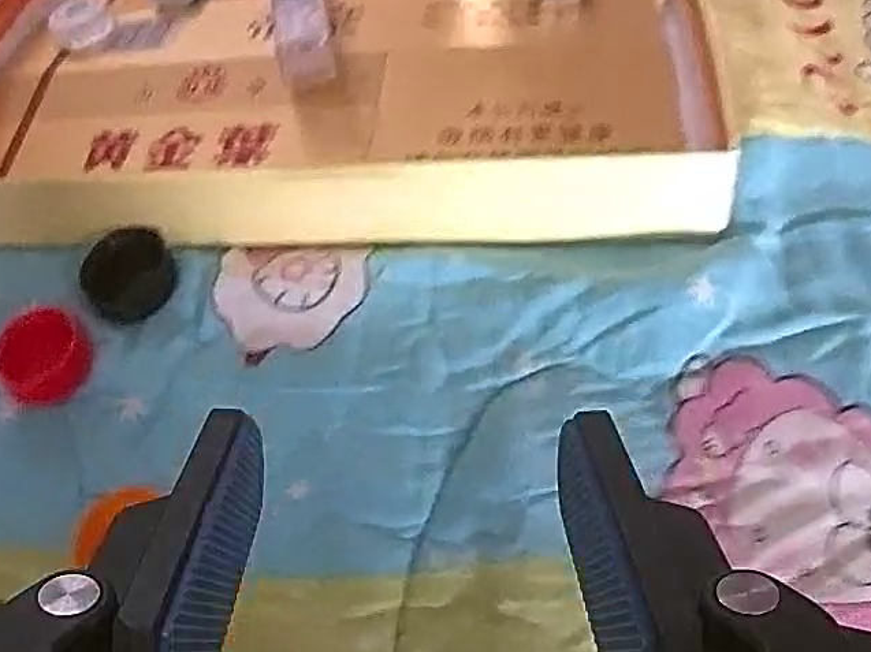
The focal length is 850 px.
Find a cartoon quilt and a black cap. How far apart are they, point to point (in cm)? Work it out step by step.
Cartoon quilt: pixel (844, 317), depth ≈ 20.6 cm
Black cap: pixel (129, 276), depth ≈ 24.5 cm
Offset across the image ≈ 20.2 cm
Depth offset = 24.5 − 20.6 = 3.9 cm
Straight-line distance = √(offset across the image² + depth offset²) = √(20.2² + 3.9²) = 20.6 cm
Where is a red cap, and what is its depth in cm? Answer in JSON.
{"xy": [40, 354], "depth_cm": 23.4}
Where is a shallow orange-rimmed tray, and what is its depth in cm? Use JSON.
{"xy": [297, 208], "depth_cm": 24.1}
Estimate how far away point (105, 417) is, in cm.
22.1
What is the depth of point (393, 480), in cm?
19.7
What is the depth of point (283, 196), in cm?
23.9
